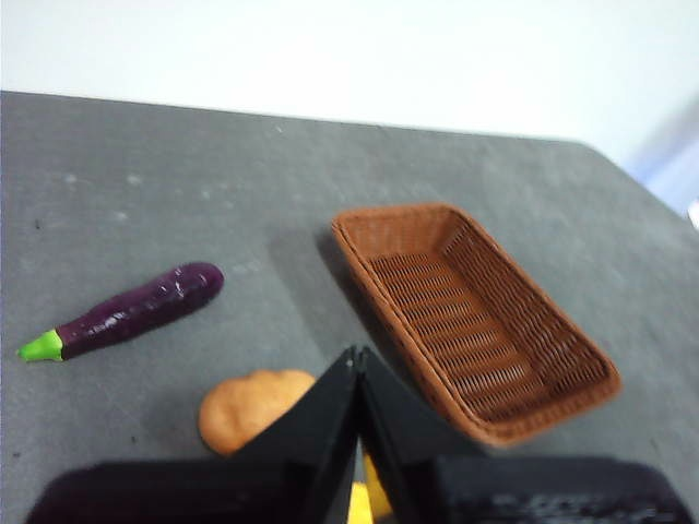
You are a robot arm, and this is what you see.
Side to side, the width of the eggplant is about 3.8cm.
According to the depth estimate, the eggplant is 41.3cm from the camera.
